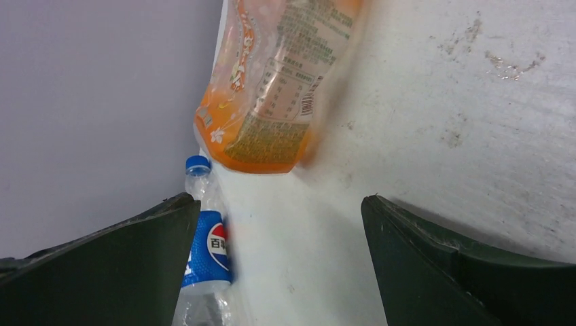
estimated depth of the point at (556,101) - 0.095 m
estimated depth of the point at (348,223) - 0.175 m
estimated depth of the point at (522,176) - 0.102 m
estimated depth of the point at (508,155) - 0.106 m
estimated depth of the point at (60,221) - 0.433 m
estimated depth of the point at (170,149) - 0.470 m
